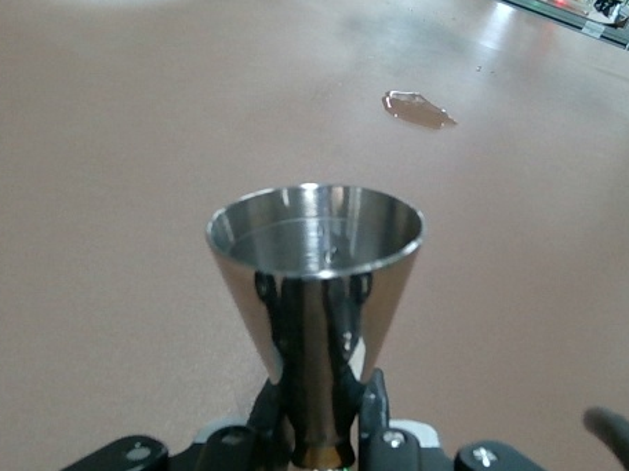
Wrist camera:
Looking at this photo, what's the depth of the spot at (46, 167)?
31.6 cm

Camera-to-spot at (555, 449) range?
24.2 cm

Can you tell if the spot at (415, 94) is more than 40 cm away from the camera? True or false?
True

